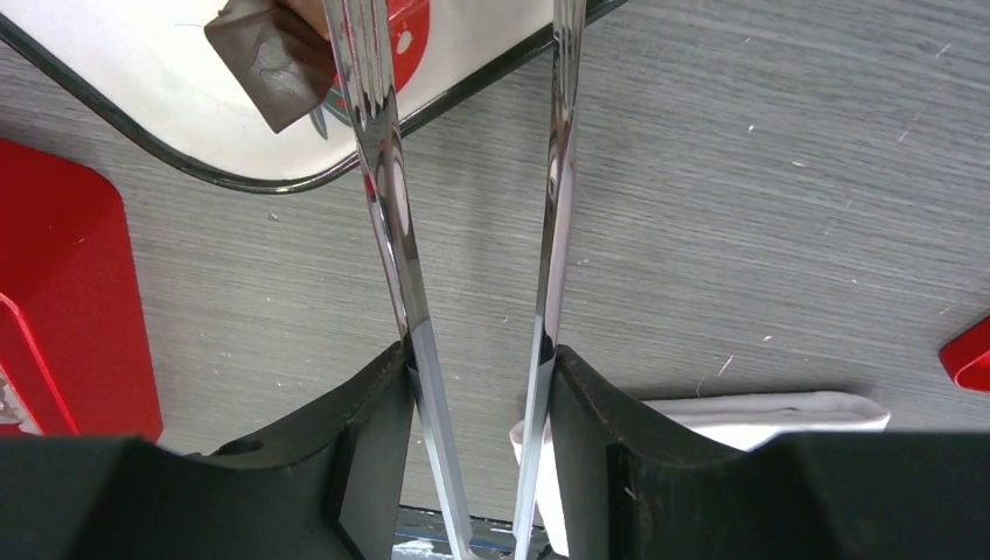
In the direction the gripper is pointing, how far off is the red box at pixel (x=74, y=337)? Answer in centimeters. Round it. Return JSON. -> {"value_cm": 2}
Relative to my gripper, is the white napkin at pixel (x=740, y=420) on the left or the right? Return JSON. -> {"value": "right"}
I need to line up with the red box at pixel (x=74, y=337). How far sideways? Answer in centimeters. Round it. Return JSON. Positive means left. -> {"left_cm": 15}
